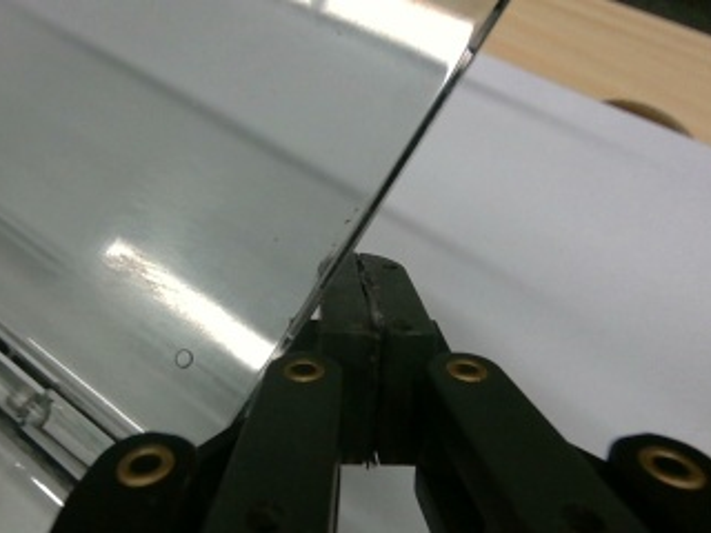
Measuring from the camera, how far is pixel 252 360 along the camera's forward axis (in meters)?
0.126

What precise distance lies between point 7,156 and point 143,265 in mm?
65

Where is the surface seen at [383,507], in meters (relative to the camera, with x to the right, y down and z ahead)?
(0.006, 0.056, 0.113)

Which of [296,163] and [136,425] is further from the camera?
[296,163]

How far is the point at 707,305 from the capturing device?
0.474ft

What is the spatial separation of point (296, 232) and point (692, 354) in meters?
0.114

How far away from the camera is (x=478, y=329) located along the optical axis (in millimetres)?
135

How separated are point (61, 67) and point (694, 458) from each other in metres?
0.207

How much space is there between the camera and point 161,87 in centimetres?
16.7

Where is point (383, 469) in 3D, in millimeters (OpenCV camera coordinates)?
(6, 49, 117)

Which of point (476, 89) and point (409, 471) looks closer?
point (409, 471)

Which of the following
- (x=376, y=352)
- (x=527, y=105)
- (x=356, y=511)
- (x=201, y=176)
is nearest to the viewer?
(x=376, y=352)

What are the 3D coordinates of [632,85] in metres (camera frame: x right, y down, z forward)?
(0.119, -0.078, 0.217)

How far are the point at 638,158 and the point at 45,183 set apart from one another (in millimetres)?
193

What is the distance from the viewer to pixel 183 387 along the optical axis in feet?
0.396

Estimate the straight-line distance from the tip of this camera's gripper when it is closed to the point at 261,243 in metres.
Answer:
0.043

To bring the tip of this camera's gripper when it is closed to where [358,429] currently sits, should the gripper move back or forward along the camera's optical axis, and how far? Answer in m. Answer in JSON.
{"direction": "back", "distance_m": 0.034}

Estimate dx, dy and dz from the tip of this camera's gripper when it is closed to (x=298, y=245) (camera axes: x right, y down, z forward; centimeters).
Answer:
(-1.7, -1.3, 3.0)

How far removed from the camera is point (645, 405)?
0.426ft

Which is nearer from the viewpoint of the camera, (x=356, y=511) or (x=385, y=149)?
(x=356, y=511)

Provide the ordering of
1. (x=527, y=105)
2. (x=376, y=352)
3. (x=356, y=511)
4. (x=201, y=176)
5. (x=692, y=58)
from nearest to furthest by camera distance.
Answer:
(x=376, y=352)
(x=356, y=511)
(x=201, y=176)
(x=527, y=105)
(x=692, y=58)

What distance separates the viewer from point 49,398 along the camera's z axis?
0.380 ft

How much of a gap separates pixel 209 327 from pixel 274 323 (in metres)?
0.018

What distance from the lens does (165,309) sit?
130mm

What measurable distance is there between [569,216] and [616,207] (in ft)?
0.052

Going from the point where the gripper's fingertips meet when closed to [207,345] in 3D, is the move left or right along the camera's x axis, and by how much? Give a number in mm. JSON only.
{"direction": "left", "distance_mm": 39}

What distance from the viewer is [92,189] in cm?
14.6
